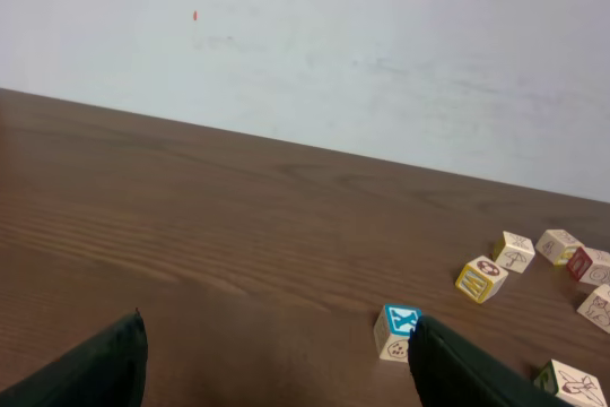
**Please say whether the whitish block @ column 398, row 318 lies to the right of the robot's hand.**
yes

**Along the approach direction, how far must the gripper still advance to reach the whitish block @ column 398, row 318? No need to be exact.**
14 centimeters

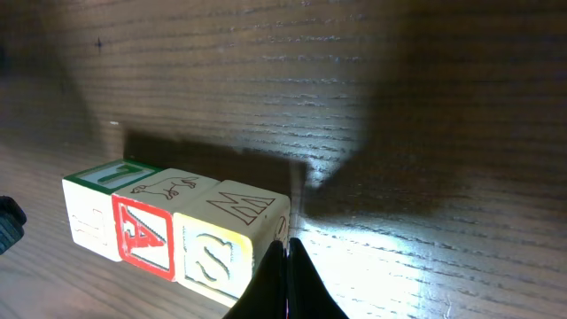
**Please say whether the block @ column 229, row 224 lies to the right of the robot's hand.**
no

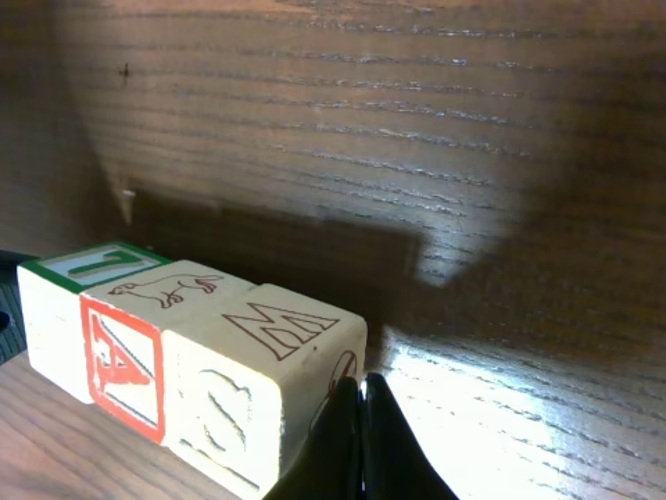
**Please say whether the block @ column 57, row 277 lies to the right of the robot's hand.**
no

